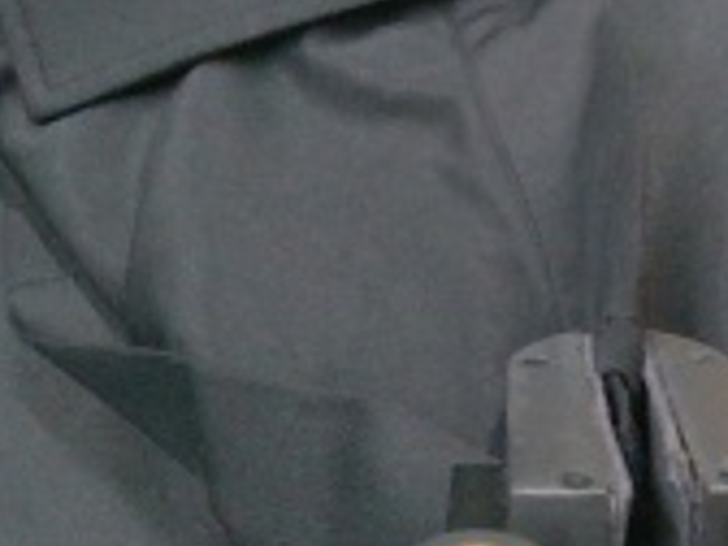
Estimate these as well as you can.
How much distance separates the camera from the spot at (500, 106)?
21.4 cm
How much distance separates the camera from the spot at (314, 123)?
22.6 cm
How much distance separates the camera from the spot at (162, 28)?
23.5 cm
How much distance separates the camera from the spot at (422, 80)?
22.1 cm
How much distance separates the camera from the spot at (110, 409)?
22.6 cm
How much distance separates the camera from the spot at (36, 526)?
20.9 cm
